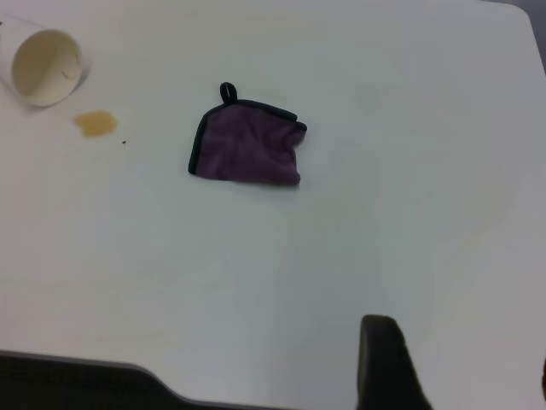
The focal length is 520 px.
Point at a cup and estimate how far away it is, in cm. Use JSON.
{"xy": [40, 57], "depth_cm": 57.6}
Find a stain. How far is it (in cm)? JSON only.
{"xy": [97, 123], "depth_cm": 59.1}
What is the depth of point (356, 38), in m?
0.688
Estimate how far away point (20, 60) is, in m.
0.557
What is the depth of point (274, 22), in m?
0.695
